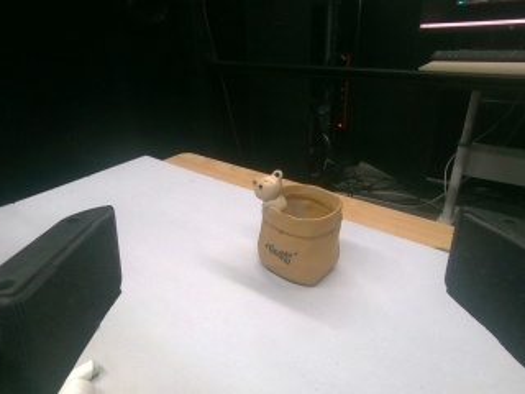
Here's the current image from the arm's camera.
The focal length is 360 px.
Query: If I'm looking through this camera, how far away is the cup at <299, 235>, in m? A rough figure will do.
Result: 0.33 m
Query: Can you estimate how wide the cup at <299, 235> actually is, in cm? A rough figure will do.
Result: 8 cm
